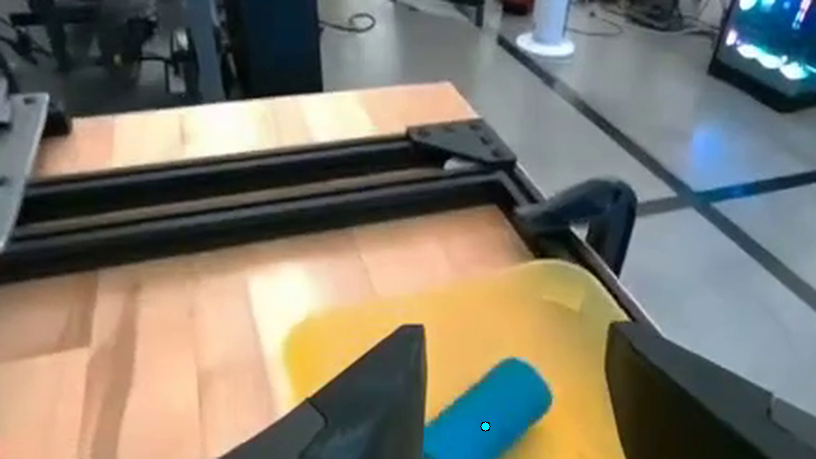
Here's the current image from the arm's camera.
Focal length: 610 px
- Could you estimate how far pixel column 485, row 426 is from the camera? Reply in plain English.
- The distance from the camera to pixel column 485, row 426 is 24 cm.
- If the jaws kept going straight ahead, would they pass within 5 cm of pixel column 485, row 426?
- No
